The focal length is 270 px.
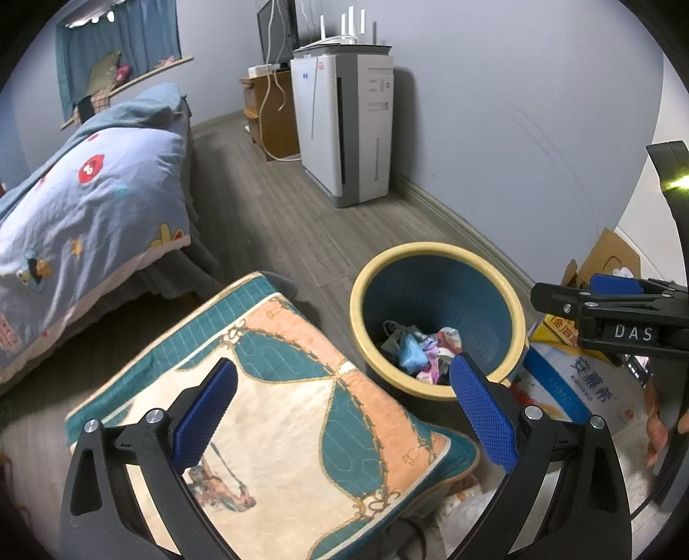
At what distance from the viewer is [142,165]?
1.116 feet

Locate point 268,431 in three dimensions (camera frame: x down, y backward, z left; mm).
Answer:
(175, -272, 91)

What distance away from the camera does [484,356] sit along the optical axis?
0.42 metres

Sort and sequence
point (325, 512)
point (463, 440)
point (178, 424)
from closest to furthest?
point (178, 424) < point (325, 512) < point (463, 440)

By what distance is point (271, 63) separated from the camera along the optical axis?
93.1 cm

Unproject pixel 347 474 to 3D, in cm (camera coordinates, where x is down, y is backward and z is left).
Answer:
(20.8, -23.8, -0.2)

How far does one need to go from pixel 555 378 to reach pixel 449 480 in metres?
0.24

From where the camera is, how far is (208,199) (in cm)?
107.9

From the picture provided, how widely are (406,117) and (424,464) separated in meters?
0.97

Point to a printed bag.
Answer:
[590, 388]

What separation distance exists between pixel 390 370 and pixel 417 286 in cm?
22.7

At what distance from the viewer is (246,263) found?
0.79 meters

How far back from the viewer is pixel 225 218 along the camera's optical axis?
96.6 centimetres

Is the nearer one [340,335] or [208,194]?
[340,335]

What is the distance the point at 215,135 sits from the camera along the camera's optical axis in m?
1.90

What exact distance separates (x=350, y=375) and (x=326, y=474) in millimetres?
127

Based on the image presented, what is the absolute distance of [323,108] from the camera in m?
0.71

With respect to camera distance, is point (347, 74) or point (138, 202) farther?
point (347, 74)
